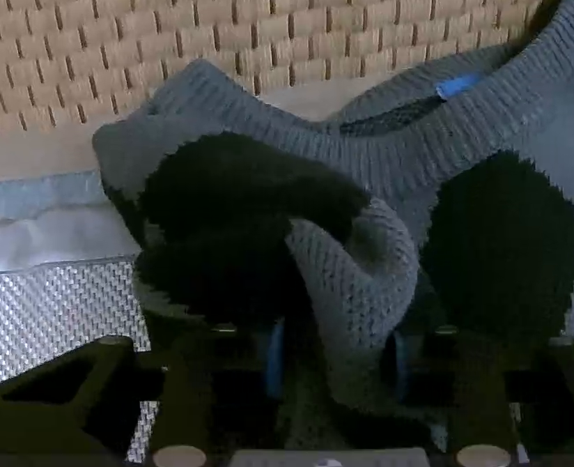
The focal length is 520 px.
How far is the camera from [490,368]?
3.30 inches

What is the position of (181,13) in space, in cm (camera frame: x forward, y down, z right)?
(21.1, -9.6, -4.8)

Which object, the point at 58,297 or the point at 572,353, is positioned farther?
the point at 58,297

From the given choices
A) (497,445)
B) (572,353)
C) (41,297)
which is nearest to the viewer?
(497,445)

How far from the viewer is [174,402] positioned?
0.08 metres

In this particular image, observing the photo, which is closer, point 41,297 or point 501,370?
point 501,370

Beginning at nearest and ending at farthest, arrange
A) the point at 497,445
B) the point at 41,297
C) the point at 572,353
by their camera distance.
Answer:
1. the point at 497,445
2. the point at 572,353
3. the point at 41,297

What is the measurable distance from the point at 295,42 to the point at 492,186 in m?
0.11

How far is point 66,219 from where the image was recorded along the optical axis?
0.710 feet

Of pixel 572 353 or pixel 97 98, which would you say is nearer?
pixel 572 353

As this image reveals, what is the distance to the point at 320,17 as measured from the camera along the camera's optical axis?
220 mm

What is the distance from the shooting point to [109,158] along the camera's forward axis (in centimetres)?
18.4

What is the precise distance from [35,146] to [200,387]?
0.629 feet

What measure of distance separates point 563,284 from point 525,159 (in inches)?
2.01

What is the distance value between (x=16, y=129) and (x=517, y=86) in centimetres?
24.0

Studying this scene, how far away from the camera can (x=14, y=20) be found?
200mm

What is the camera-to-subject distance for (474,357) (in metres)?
0.09

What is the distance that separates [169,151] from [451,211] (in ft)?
0.34

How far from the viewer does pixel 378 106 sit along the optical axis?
0.22 m

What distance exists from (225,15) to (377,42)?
7.3 centimetres

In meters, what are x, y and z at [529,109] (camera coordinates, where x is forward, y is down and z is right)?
(0.185, -0.048, 0.096)

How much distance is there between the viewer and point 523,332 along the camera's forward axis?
161mm

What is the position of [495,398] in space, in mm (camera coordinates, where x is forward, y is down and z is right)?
(75, 27, 32)
